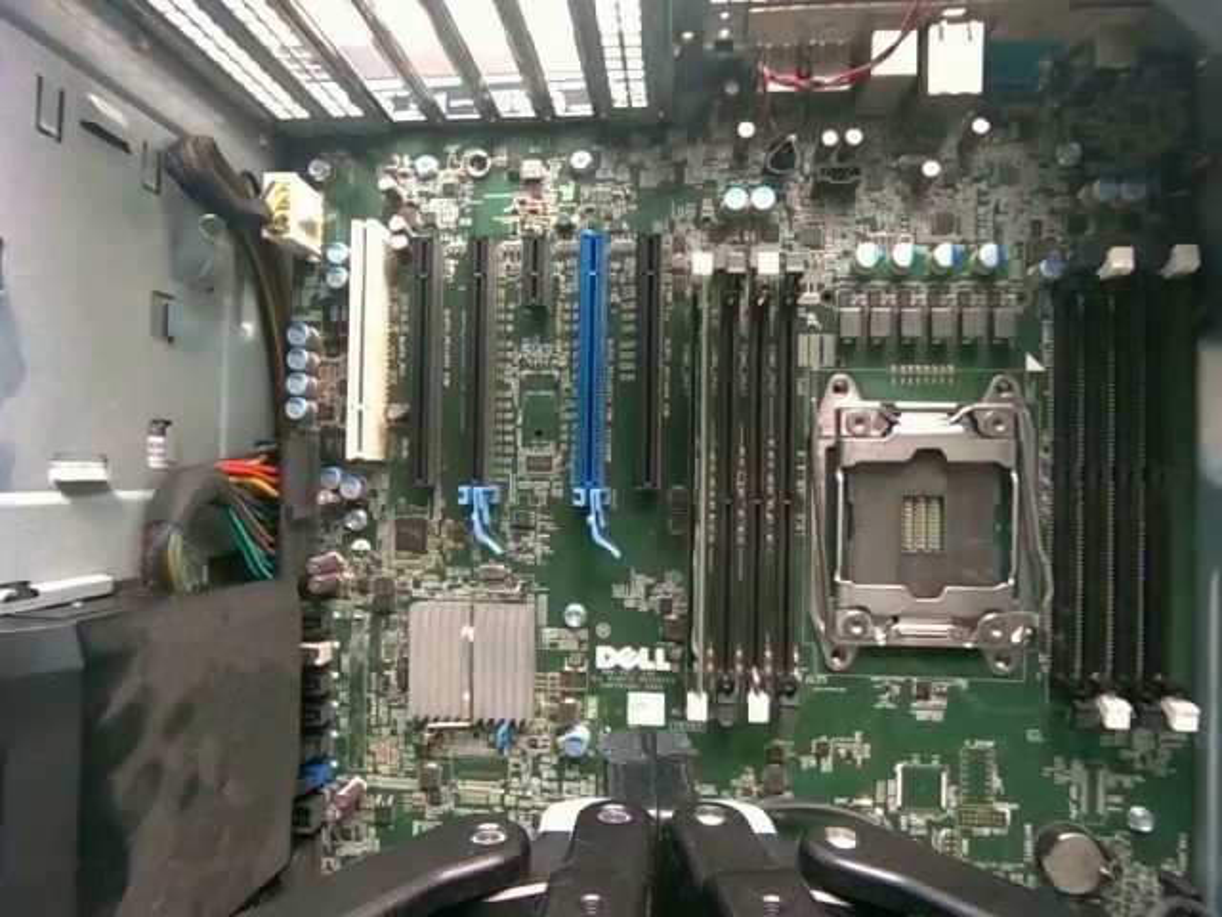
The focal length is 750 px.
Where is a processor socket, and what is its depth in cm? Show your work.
Position in the image: (927, 505)
Edge pixels: (923, 404), (923, 646)
Size in the image = 646 - 404 = 242 px
Real size ≈ 8.4 cm
Distance = focal length · real size / size in the image = 750 · 8.4 / 242 = 26.0 cm
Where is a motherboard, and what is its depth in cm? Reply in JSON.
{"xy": [518, 803], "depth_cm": 27.6}
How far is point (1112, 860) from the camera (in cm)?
25.5
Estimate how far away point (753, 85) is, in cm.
26.8
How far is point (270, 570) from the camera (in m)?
0.261
